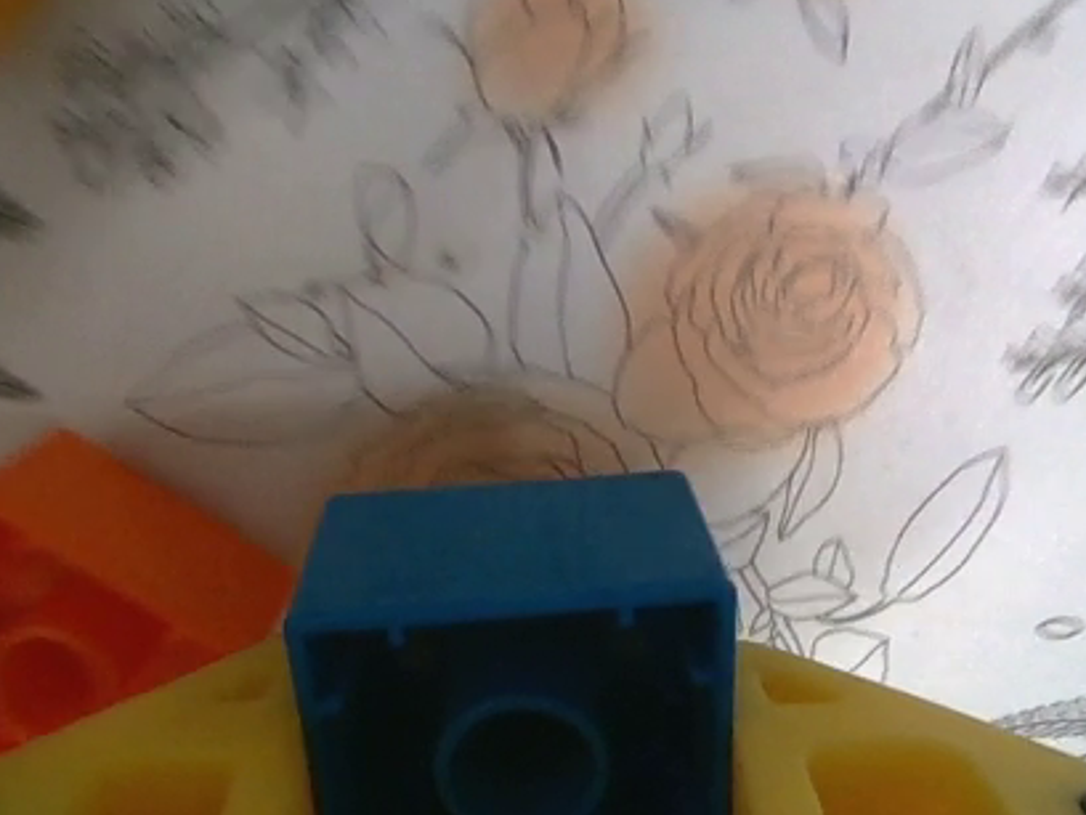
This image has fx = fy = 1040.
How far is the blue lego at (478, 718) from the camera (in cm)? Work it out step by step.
Actual size ≈ 3.0 cm
Endpoints: (304, 729), (731, 703)
Apparent size = √((731 − 304)² + (729 − 703)²) = 428 px
Depth = focal length × actual size / apparent size = 1040 × 3.0 / 428 = 7.3 cm
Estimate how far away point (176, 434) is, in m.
0.116
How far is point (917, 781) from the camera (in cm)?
7.1
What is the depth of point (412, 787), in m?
0.080
